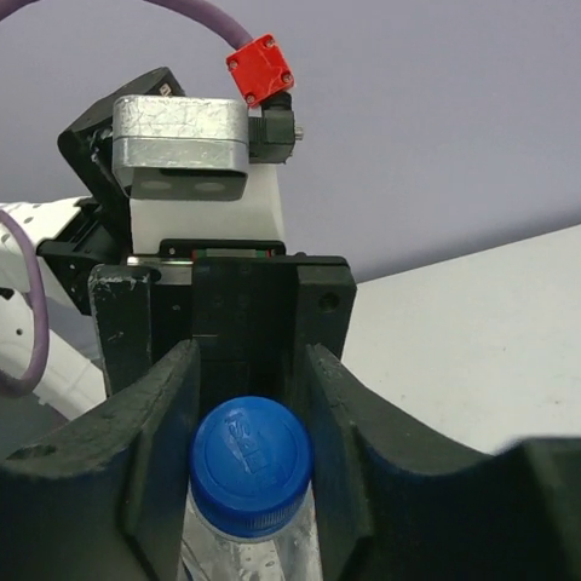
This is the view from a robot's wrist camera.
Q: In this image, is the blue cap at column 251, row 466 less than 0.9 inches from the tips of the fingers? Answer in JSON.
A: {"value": false}
